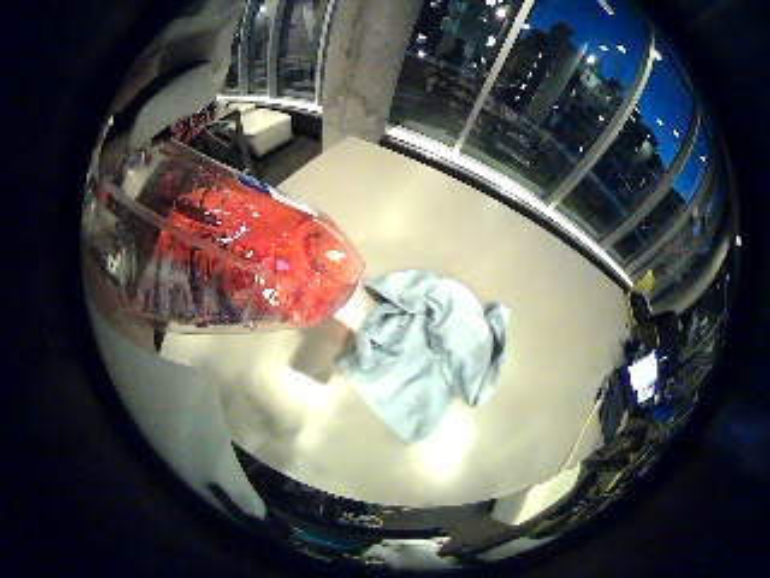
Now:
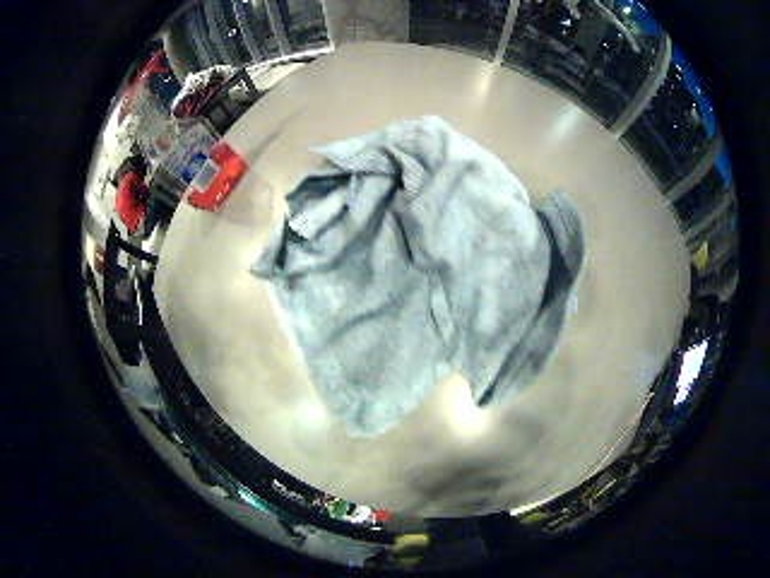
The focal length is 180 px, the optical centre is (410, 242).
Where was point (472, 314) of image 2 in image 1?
[460, 370]
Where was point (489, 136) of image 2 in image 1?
[461, 264]
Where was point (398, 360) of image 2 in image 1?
[433, 396]
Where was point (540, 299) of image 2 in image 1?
[489, 360]
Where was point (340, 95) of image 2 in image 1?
[362, 217]
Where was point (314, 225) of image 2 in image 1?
[384, 337]
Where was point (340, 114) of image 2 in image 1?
[368, 241]
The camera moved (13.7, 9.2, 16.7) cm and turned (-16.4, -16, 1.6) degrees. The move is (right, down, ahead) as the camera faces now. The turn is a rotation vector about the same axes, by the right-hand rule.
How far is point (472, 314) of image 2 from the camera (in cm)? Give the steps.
Match in image 1: (460, 370)
Lens distortion: too large to triangulate
Estimated depth: about 14.8 cm
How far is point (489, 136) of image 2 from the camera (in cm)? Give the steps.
Match in image 1: (461, 264)
Lens distortion: too large to triangulate
Estimated depth: about 24.7 cm
